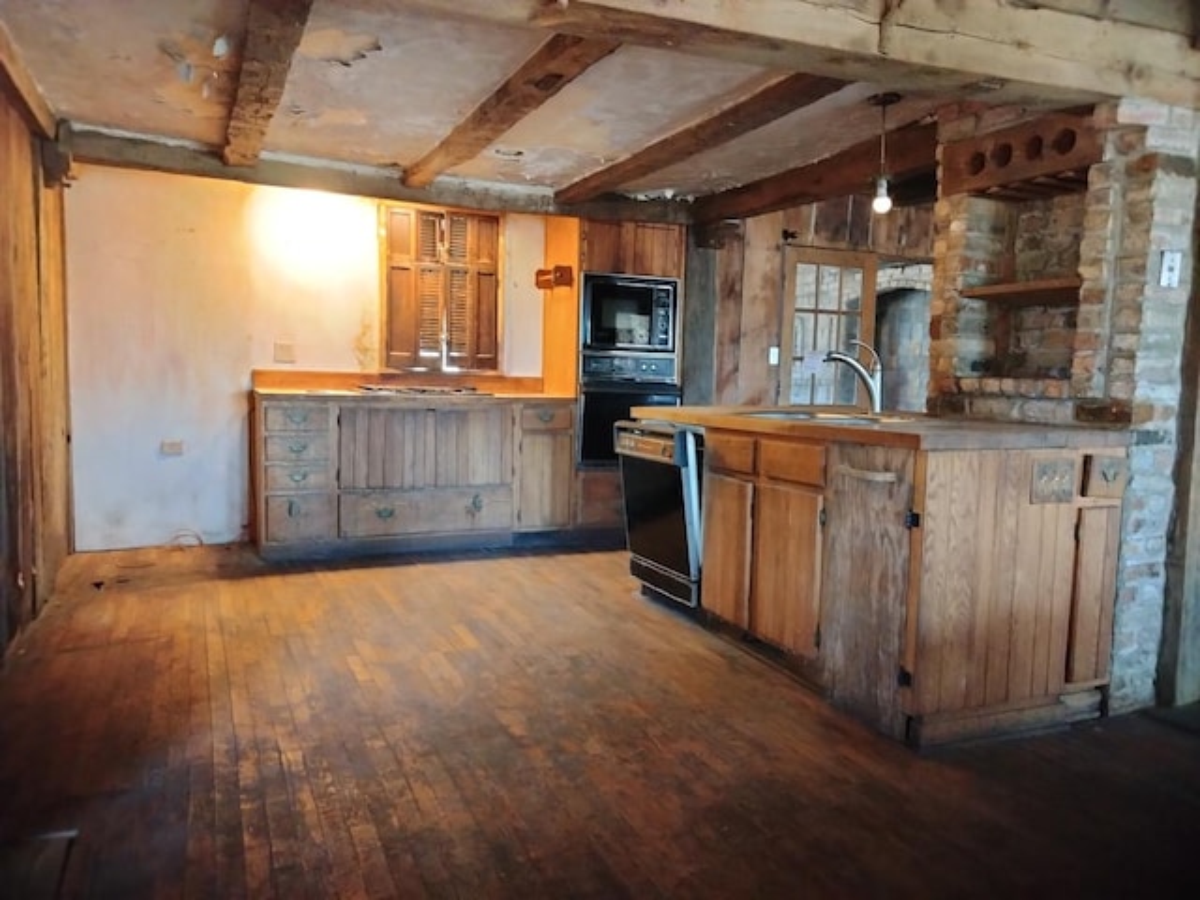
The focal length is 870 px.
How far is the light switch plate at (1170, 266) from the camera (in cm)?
292.2
